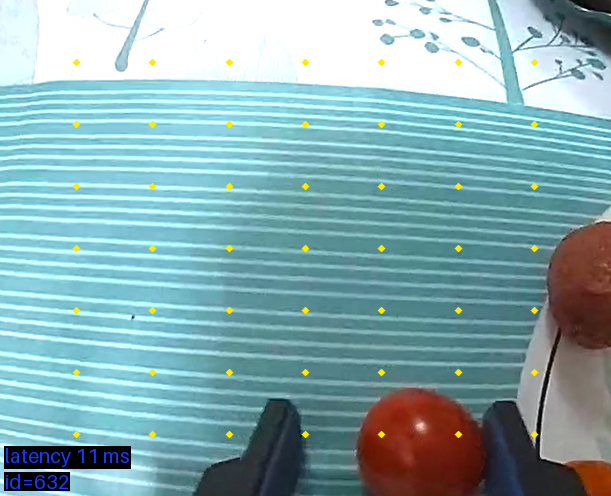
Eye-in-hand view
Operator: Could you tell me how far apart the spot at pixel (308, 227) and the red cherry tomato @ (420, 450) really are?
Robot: About 3 inches.
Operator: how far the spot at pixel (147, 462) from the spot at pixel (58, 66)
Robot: About 5 inches.
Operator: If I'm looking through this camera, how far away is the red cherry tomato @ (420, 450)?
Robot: About 4 inches.
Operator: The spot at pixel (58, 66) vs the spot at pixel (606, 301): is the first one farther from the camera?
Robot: Yes.
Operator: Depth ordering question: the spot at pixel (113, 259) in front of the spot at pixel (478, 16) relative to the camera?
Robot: Yes.
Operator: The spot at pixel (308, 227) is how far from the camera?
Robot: About 6 inches.
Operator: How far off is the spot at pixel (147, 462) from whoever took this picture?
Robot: About 5 inches.
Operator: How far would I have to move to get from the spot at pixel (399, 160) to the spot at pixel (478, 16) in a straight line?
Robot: About 3 inches.
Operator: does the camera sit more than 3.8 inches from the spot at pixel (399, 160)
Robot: Yes.
